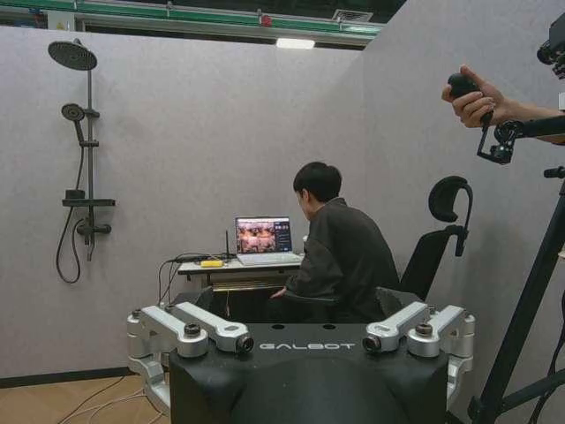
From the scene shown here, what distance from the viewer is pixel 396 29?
79.80 inches

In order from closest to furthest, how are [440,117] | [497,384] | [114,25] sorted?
[497,384]
[440,117]
[114,25]

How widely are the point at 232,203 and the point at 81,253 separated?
99.1cm

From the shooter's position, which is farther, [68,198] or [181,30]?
[181,30]

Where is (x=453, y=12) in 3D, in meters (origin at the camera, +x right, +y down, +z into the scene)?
(0.795, -0.913, 1.552)

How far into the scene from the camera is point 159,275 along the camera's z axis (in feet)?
7.32

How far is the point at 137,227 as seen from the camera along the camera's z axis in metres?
2.21

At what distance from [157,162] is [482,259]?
1.89 metres

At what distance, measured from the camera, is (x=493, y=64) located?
4.399 ft

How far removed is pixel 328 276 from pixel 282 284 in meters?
0.66

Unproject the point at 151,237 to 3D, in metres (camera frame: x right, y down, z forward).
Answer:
(-0.817, 0.150, 2.225)

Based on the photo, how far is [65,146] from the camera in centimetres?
213.5

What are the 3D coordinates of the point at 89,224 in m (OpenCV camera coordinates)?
(-1.152, 0.067, 2.098)

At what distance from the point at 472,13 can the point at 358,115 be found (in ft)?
3.54

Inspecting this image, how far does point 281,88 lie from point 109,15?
2475 millimetres

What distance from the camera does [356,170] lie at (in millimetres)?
2476

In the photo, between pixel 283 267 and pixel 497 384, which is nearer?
pixel 497 384

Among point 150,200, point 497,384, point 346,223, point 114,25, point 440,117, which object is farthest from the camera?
point 114,25

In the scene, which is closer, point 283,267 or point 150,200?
point 283,267

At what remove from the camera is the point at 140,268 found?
2211mm

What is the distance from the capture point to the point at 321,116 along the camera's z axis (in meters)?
2.43

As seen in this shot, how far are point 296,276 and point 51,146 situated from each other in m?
1.81

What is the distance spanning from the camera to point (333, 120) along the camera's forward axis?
2447 mm
